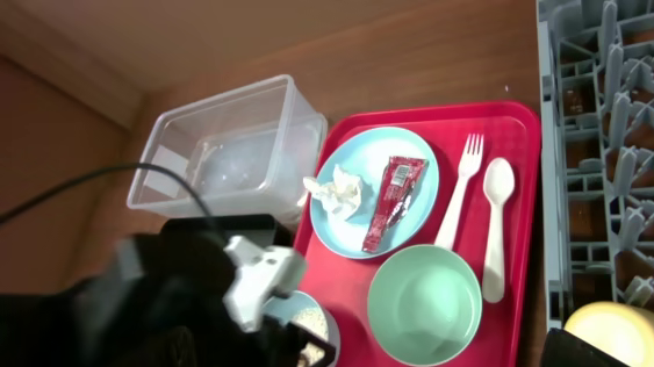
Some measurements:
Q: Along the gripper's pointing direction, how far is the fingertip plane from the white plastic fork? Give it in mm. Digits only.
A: 363
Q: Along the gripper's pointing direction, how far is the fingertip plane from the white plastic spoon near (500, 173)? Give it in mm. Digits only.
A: 333
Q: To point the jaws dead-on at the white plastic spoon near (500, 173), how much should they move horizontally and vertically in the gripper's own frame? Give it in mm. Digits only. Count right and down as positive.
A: 147, 71
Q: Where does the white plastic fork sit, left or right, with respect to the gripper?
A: right
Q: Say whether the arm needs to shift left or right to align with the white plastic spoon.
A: right
